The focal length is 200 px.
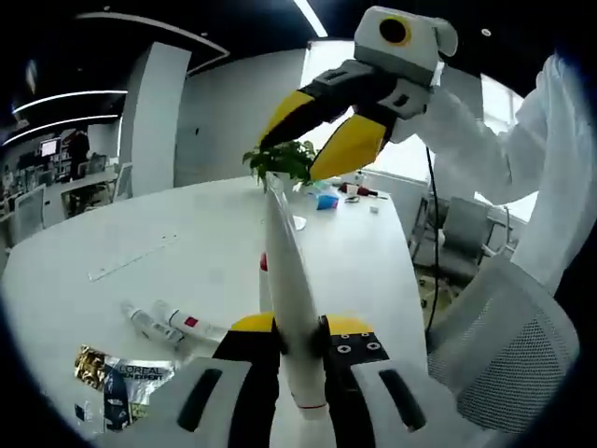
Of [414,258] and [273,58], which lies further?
[273,58]

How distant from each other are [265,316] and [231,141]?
124.97 inches

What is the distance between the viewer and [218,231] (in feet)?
1.691

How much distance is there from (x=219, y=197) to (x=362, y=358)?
35.51 inches

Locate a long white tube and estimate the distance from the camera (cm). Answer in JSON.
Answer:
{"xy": [283, 246], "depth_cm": 8.4}

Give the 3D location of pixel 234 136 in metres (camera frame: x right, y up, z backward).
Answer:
(-1.048, 1.350, -2.729)

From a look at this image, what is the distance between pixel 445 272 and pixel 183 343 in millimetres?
1618

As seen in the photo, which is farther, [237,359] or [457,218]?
[457,218]

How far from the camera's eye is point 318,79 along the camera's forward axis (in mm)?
121

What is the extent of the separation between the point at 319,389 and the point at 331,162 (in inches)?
4.93

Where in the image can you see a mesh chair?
(504, 359)

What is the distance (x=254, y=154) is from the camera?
0.919 metres

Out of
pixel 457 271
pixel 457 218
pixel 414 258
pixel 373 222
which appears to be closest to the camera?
pixel 373 222

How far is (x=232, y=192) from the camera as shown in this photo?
953 mm

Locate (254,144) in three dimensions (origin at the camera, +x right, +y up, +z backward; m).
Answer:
(-0.698, 1.157, -2.653)

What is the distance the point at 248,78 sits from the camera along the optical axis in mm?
2417

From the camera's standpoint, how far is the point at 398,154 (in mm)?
2063

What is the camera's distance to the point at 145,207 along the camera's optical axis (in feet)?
2.006

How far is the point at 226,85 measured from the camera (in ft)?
8.425

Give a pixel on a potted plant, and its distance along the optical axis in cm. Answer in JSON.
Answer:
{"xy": [280, 161], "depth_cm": 86.5}
